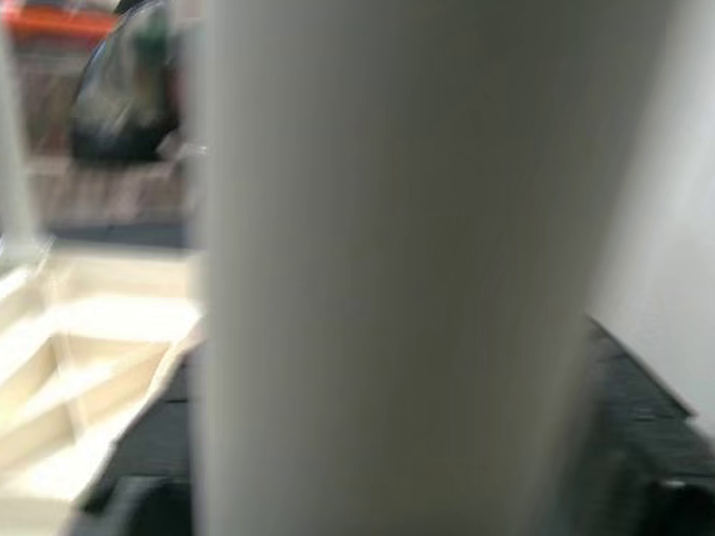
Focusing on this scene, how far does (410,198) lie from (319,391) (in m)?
0.025

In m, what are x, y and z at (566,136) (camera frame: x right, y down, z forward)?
(0.019, -0.012, 0.046)

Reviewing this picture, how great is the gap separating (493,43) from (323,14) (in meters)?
0.015

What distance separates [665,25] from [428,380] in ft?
0.133

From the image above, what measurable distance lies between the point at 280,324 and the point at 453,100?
29 millimetres

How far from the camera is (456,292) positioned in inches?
2.04

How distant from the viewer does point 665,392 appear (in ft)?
0.230

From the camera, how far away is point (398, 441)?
0.060 m

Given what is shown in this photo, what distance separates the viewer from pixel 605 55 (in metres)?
0.044

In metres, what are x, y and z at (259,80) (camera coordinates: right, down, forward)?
(-0.009, -0.018, 0.048)

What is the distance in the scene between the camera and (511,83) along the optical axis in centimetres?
4.4

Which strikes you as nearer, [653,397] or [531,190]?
[531,190]

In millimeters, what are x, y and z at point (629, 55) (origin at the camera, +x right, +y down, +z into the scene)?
(24, -19, 44)

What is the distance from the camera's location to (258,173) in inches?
2.02

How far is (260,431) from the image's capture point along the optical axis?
6.1cm

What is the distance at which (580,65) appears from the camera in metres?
0.044

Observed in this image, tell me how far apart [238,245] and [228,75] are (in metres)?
0.018

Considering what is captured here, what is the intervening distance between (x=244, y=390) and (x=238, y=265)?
0.051 feet

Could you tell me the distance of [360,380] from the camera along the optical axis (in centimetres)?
5.6

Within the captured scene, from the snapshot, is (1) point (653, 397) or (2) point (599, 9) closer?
(2) point (599, 9)
